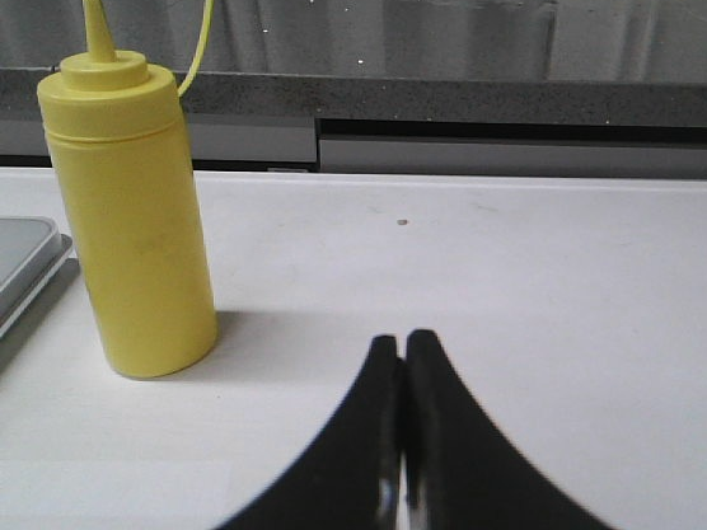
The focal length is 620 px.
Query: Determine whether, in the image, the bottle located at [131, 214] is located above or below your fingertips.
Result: above
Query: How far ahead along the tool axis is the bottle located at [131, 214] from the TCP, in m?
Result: 0.184 m
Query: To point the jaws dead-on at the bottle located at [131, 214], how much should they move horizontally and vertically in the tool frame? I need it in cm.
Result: 13.5 cm to the left, 3.7 cm down
